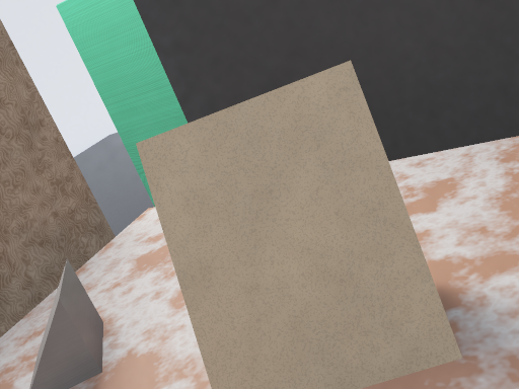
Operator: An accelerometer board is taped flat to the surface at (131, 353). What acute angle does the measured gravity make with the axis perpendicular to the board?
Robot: about 0°
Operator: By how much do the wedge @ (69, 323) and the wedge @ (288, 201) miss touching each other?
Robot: about 119 mm
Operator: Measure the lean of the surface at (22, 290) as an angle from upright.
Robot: about 0°
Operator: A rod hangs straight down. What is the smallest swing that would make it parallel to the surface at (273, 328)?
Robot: about 28°
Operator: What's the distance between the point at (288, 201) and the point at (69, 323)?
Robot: about 219 mm
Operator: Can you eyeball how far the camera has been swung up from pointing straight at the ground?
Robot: about 71°
